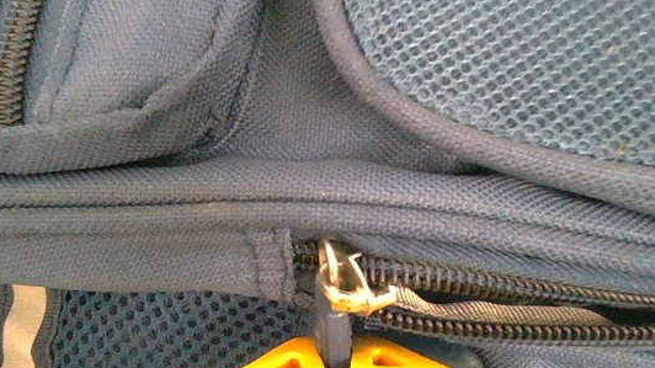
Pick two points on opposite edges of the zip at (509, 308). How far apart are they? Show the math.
True span ≈ 1.1 cm
Endpoints: (505, 340), (515, 277)
Span in pixels = √((515 − 505)² + (340 − 277)²) = 64 px
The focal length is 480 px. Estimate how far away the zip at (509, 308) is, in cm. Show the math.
Depth = focal length × true span ÷ span in pixels = 480 × 1.1 ÷ 64 = 8.2 cm
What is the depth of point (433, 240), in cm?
8.3
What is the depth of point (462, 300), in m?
0.085
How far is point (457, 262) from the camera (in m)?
0.084
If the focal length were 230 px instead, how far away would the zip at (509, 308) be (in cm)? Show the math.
Depth = focal length × true span ÷ span in pixels = 230 × 1.1 ÷ 64 = 4.0 cm
